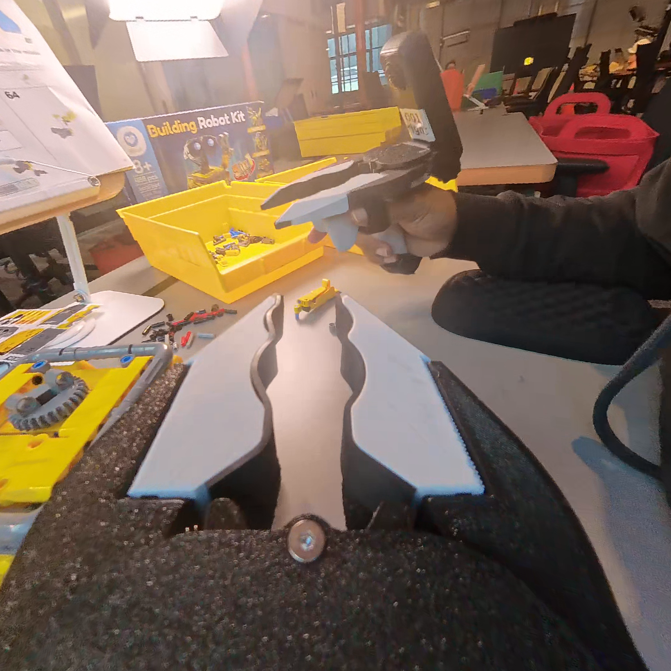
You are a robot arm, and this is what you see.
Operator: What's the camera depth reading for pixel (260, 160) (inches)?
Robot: roughly 28.3 in
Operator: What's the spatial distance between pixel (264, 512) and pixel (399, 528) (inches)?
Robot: roughly 6.7 in
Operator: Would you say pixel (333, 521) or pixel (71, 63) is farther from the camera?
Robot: pixel (71, 63)
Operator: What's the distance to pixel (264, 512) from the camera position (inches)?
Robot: roughly 7.9 in
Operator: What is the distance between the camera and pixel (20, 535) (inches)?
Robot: roughly 3.6 in
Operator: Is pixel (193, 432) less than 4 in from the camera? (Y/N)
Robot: Y
